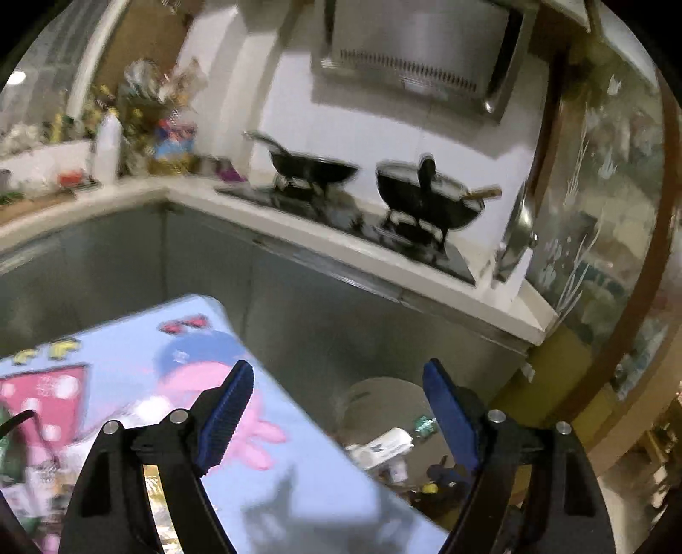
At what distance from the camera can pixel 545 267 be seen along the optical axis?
0.587 meters

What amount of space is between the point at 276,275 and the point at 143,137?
92.8cm

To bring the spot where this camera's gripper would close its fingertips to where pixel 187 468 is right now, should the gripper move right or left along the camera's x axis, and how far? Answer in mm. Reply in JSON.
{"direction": "left", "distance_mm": 40}

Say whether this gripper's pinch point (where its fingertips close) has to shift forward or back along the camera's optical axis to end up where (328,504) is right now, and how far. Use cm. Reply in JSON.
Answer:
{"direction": "forward", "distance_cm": 7.8}

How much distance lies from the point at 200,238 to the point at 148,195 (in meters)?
0.227

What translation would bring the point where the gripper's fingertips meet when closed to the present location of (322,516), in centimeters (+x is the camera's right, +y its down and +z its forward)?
(-1.6, 19.5, 6.5)

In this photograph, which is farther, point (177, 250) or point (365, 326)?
point (177, 250)

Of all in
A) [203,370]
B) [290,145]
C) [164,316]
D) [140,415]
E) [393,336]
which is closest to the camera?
[140,415]

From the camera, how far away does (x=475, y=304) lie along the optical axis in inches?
19.93

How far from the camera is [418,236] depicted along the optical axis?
0.736 m

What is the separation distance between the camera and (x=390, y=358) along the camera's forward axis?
2.062 feet

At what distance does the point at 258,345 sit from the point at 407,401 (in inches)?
18.77

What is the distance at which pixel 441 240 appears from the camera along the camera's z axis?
74.7cm

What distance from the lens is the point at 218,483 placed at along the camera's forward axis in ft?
0.631

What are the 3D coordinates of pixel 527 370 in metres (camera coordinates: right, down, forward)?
(0.488, 0.200, 0.522)

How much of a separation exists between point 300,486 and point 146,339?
0.948 ft

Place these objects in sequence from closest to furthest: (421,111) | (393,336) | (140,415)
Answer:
(140,415) < (393,336) < (421,111)

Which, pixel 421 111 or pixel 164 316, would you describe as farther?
pixel 421 111

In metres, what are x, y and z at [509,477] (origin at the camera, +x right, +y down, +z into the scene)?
(0.045, 0.048, 0.044)

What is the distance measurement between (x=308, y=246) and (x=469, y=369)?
1.622 feet

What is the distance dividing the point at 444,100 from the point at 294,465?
107.8cm

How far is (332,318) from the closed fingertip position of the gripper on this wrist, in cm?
50.5

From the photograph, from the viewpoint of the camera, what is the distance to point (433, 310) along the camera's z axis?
55.3 cm

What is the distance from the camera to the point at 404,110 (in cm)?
82.5

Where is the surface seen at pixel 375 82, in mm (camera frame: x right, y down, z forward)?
(153, -849, 796)

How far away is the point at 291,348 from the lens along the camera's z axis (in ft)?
2.345
